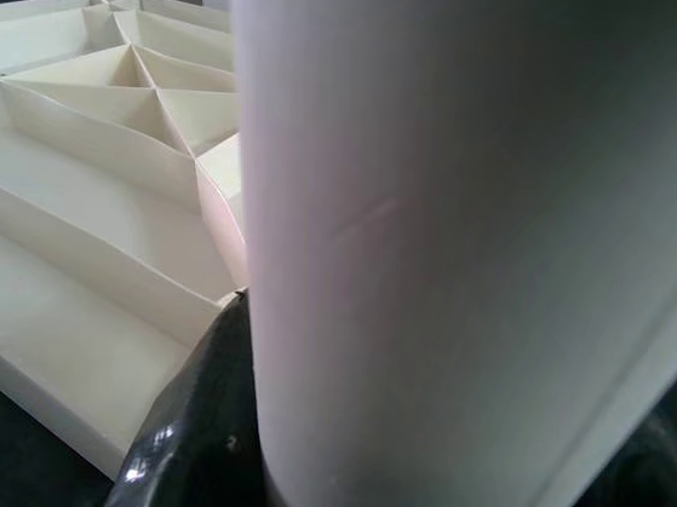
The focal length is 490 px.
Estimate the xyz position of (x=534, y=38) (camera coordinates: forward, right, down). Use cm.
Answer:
(4.0, 1.6, -1.8)

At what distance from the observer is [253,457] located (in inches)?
2.35

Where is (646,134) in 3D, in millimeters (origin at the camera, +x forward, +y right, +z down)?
(43, 27, -10)

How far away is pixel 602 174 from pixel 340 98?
0.025m

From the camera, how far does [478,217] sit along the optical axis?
0.047m

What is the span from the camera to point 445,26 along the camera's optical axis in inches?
1.58

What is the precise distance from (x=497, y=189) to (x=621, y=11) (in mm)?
17

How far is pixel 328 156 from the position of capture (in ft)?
0.160

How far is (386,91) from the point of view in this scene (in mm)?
44

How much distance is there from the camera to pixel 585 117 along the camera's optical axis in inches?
1.65

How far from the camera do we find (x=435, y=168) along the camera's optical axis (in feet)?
0.148

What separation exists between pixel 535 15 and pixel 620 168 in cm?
1.6

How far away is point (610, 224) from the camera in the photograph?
0.047 m

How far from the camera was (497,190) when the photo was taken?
45 mm

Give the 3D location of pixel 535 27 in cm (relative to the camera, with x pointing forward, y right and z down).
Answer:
(3.9, 1.6, -1.8)

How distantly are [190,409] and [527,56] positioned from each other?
51mm

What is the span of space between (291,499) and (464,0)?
2.22 inches
